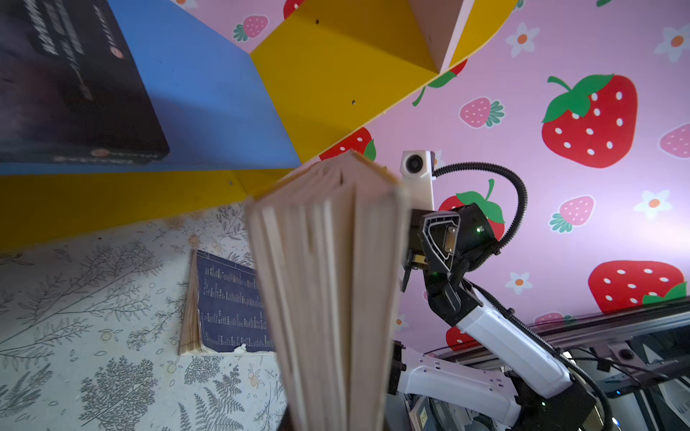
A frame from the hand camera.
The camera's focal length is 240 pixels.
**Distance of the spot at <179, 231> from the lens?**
Somewhere near 34.1 cm.

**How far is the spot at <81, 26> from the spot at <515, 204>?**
Best guess: 77.2 cm.

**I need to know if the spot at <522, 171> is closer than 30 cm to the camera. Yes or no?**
no

